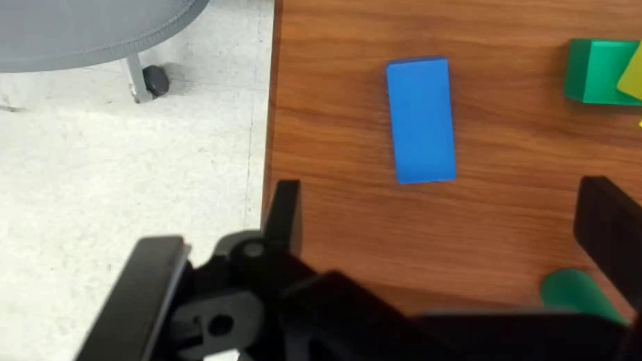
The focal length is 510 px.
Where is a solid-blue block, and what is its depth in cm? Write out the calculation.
Position in the image: (415, 74)
Endpoints: (416, 59), (426, 181)
Span in pixels = sqrt((426 - 416)^2 + (181 - 59)^2) = 122 px
Actual span: about 6.1 cm
Depth = focal length * actual span / span in pixels = 510 * 6.1 / 122 = 25.5 cm
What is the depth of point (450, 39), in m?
0.270
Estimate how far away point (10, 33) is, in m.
0.613
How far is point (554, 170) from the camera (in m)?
0.280
